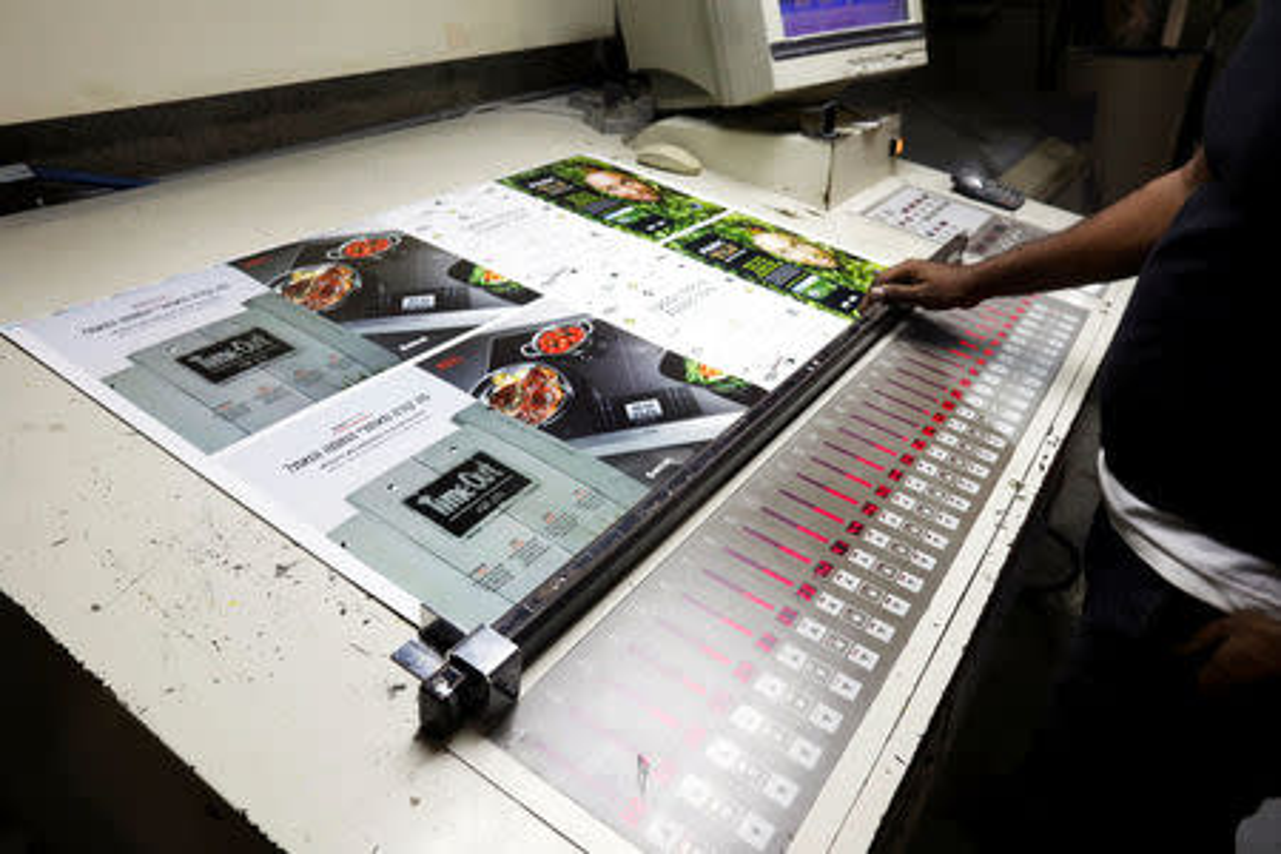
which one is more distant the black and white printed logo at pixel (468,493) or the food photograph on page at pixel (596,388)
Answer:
The food photograph on page.
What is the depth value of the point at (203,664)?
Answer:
69.6 cm.
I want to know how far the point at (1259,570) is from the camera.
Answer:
90.3 cm.
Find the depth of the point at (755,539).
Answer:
86.3 cm.
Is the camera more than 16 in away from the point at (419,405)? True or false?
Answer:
True.
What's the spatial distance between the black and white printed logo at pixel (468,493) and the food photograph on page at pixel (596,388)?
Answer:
21.6 cm.
